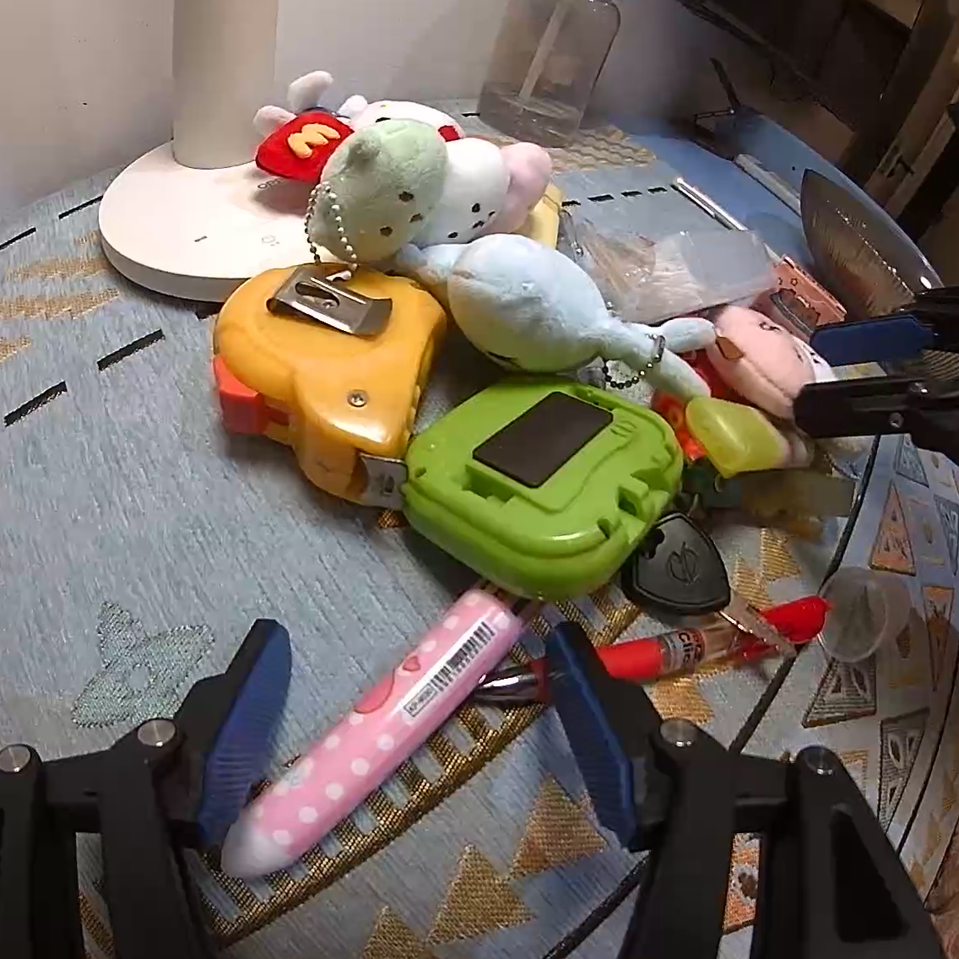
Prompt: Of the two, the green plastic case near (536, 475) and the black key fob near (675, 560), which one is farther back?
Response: the black key fob

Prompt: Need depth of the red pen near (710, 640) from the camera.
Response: around 131 millimeters

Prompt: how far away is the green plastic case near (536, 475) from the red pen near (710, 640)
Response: around 77 millimeters

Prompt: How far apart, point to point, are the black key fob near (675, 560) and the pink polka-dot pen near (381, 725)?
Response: around 93 millimeters

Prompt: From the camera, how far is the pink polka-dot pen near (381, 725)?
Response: around 100 millimeters

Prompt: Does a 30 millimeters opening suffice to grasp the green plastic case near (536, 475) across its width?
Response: no

